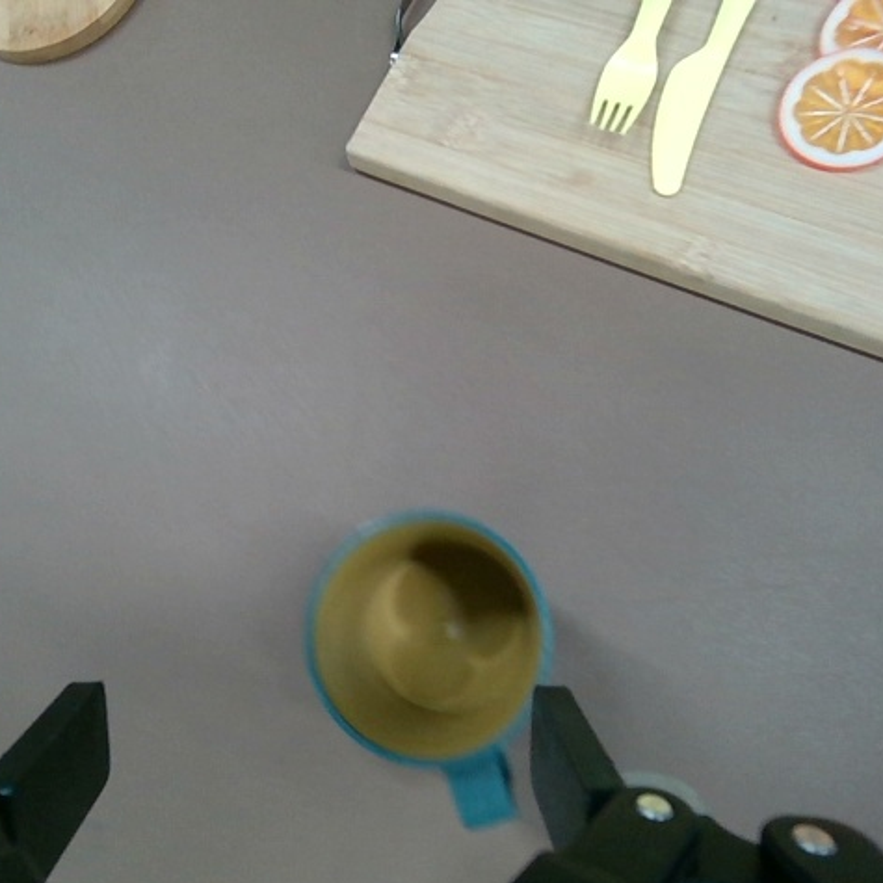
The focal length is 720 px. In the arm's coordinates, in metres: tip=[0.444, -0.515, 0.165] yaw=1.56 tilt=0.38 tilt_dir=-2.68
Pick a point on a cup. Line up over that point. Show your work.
Cup: pixel (428, 636)
Spot straight below the gripper: (410, 683)
Gap right in the picture ≈ 0.009 m
Gap up in the picture ≈ 0.020 m
Picture right, in the arm's axes = (cos(yaw), sin(yaw)) = (cos(1.56), sin(1.56)) = (0.011, 1.000)
Picture up, in the arm's axes = (-sin(yaw), cos(yaw)) = (-1.000, 0.011)
Move = gap right × picture right + gap up × picture up = 0.009 × (0.011, 1.000) + 0.020 × (-1.000, 0.011) = (-0.020, 0.009) m
New position = tip + move = (0.444, -0.515) + (-0.020, 0.009) = (0.424, -0.506) m
Length of the move = √((-0.020)² + 0.009²) = 0.022 m
Lined up to begin with (within 0.02 m)? 0.022 ≥ 0.02, so no
